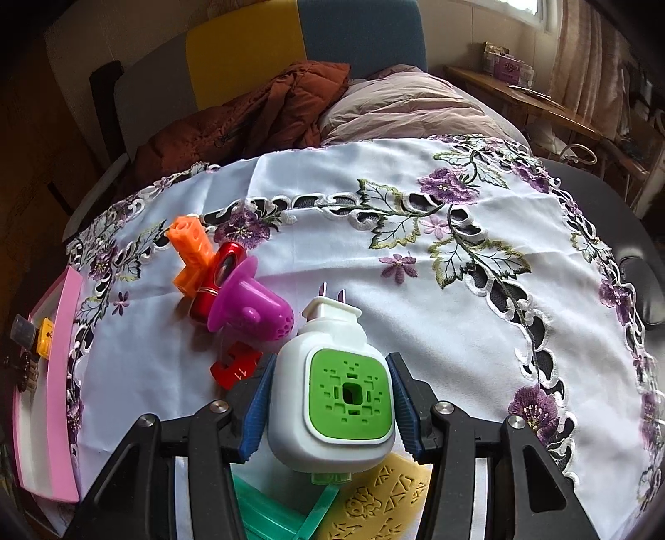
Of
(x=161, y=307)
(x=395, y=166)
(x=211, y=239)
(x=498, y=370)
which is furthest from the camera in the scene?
(x=395, y=166)

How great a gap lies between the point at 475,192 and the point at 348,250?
0.159m

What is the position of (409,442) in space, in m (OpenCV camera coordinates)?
(0.027, 0.051, 0.072)

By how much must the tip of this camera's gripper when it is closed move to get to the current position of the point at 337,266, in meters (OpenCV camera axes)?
(0.004, -0.055, 0.064)

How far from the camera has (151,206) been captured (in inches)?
11.41

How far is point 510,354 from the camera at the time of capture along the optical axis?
0.455ft

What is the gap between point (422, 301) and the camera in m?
0.171

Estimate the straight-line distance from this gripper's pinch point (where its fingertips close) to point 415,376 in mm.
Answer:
55

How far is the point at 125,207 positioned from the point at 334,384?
419 mm

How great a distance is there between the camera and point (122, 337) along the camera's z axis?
6.98 inches

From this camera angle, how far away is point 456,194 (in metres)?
0.227

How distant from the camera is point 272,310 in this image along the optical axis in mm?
153

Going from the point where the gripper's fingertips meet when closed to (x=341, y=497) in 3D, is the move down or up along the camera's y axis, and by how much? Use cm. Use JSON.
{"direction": "down", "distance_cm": 6.3}

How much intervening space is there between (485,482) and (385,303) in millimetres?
140

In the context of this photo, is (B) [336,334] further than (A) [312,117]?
No

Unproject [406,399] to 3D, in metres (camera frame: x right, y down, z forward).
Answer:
(0.027, 0.039, 0.083)

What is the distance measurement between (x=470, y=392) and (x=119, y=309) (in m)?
0.309

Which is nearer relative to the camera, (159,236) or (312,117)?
(159,236)

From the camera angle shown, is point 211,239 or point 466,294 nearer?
point 466,294

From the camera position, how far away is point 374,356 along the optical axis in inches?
4.12

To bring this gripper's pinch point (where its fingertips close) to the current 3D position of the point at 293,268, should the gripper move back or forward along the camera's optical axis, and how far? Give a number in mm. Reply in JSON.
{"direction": "forward", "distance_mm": 68}

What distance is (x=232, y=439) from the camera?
6.4 centimetres

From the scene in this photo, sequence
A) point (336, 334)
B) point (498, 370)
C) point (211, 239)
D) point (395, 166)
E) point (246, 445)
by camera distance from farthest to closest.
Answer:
1. point (395, 166)
2. point (211, 239)
3. point (498, 370)
4. point (336, 334)
5. point (246, 445)

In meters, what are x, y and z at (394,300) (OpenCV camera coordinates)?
(0.044, 0.007, 0.174)

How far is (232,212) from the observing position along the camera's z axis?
0.791 ft

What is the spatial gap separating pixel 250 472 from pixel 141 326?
157 mm

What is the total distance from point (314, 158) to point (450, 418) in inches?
11.96
